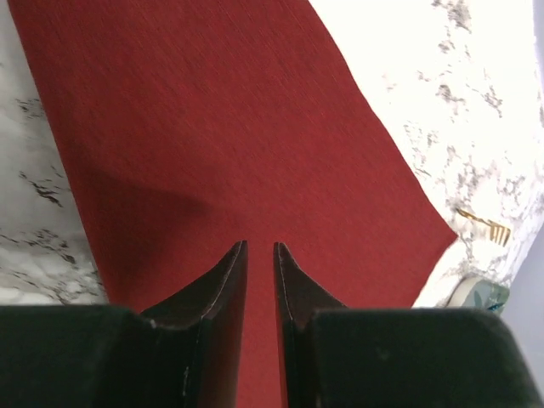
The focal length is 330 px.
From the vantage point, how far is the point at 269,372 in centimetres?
24.7

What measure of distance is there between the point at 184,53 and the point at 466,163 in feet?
1.054

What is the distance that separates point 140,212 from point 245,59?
8.4cm

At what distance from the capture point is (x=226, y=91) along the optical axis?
152mm

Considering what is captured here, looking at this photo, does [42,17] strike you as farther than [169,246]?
No

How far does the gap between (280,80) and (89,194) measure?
103mm

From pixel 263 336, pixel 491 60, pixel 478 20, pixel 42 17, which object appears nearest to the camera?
pixel 42 17

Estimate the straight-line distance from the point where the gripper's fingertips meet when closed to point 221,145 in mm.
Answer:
54

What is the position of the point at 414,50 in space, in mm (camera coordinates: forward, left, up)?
(226, -96, 108)

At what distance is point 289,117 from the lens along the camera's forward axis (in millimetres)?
180

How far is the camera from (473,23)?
0.263 metres

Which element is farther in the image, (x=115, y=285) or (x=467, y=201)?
(x=467, y=201)

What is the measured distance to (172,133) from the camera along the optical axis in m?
0.144

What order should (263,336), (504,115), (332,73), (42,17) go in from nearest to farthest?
1. (42,17)
2. (332,73)
3. (263,336)
4. (504,115)

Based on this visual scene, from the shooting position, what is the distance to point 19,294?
0.411ft

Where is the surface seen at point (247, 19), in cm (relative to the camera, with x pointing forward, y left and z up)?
(14.5, 1.2, 8.2)

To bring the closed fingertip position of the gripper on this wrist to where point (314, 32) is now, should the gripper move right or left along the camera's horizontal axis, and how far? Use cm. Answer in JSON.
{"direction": "right", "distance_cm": 2.7}

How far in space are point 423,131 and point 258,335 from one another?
20.5cm

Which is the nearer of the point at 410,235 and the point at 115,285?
the point at 115,285

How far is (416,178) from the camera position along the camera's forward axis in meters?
0.290

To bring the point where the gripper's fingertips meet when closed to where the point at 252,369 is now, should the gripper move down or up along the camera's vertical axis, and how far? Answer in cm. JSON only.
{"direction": "down", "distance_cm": 9.5}

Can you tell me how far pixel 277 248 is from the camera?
134mm

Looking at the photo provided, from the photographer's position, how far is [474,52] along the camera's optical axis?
0.916 ft

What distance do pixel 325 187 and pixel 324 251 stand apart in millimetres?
50

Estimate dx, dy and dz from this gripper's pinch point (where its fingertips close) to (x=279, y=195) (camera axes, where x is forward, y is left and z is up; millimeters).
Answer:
(46, -9, 26)

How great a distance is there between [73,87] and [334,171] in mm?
152

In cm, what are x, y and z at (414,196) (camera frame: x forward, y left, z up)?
(30.0, -12.7, 1.0)
